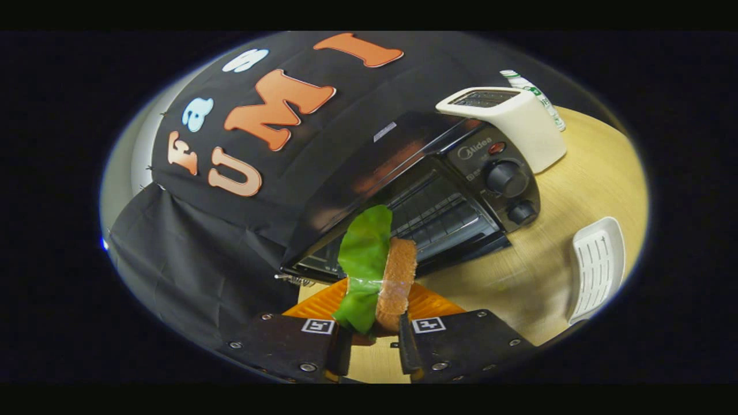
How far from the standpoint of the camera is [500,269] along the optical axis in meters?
0.182

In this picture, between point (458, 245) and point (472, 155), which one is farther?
point (458, 245)

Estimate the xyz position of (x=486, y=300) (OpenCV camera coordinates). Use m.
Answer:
(0.134, 0.116, 0.172)

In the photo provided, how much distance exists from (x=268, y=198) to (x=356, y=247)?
0.879 m

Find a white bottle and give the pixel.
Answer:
(533, 93)

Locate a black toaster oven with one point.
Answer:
(426, 191)

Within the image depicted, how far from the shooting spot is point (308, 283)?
60.2 cm

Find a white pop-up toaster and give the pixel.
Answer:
[514, 124]

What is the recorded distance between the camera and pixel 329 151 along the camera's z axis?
0.667 metres

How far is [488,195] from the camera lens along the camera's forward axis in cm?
14.2

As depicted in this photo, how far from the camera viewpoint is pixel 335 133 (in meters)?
0.611

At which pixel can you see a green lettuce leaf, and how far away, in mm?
(364, 253), 109 mm

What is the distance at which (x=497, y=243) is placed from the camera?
0.641ft

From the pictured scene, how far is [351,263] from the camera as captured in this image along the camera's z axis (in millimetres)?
107

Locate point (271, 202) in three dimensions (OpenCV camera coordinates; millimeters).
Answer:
(-510, -75, 842)

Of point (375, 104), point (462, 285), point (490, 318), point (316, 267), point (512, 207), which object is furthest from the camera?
point (375, 104)

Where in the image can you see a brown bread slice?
(399,282)

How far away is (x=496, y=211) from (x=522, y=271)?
0.092 m

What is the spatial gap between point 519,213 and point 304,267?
1.047ft

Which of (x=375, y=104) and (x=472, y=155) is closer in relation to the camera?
(x=472, y=155)

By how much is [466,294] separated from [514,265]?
2.93 inches

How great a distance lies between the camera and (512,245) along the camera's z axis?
0.183 meters

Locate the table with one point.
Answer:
(553,271)
